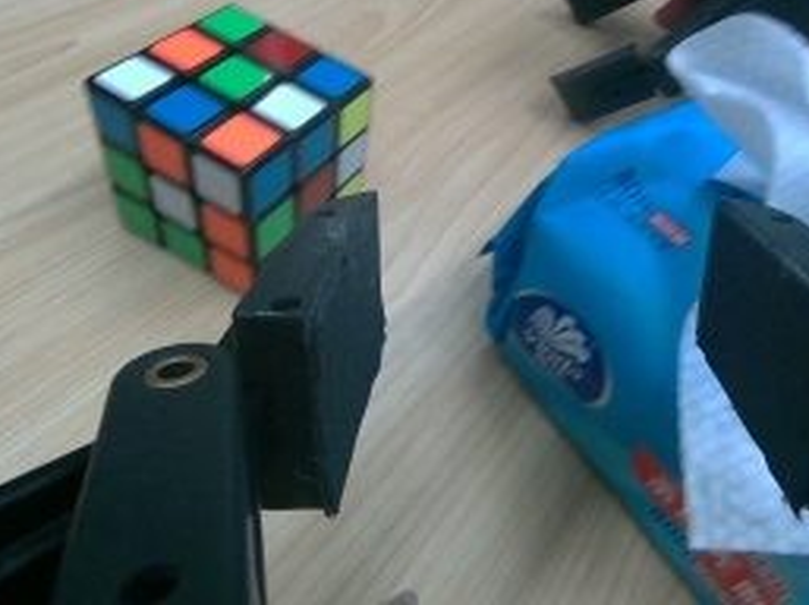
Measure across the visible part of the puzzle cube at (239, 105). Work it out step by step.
True size ≈ 7.4 cm
Edge pixels: (164, 243), (281, 30)
Size in the image = √((281 - 164)² + (243 - 30)²) = 243 px
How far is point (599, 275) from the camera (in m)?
0.17
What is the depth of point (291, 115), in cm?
18.7
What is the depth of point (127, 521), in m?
0.05
